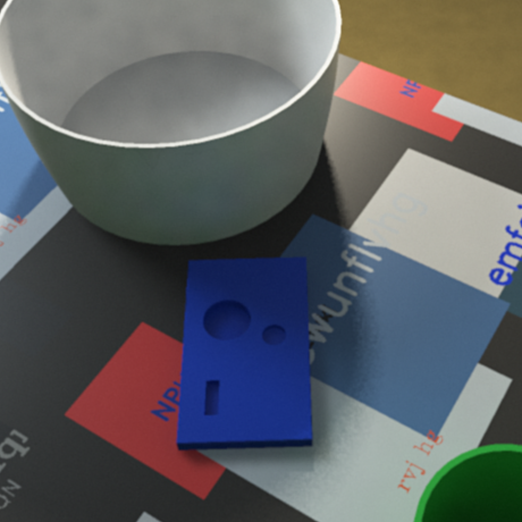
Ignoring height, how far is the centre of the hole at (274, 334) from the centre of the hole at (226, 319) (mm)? 30 mm
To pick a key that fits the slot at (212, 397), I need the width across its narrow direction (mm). 8 mm
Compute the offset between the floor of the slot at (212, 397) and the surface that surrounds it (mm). 4 mm
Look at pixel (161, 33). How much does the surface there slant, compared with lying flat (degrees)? 80°
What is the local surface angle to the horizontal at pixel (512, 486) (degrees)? 90°
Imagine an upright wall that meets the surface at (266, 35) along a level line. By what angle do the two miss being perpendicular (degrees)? 81°
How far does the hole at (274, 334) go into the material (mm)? 4 mm
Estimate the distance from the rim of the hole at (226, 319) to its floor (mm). 7 mm
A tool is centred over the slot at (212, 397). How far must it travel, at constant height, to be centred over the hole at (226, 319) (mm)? 52 mm
